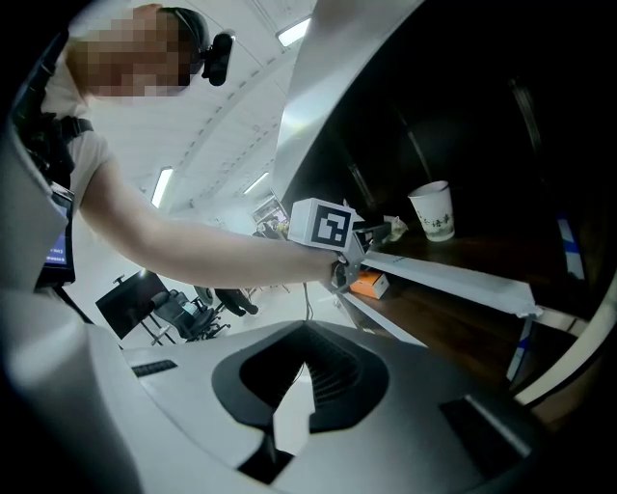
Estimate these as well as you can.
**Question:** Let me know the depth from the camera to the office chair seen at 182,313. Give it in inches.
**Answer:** ~67.8 inches

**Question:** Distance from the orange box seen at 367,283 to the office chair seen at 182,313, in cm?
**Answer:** ~260.2 centimetres

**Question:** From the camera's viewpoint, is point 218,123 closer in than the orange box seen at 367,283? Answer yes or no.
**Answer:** no

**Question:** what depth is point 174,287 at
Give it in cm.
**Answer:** ~236.0 centimetres

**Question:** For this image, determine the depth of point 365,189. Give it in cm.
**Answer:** ~64.0 centimetres

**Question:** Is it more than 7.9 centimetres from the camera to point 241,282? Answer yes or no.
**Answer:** yes

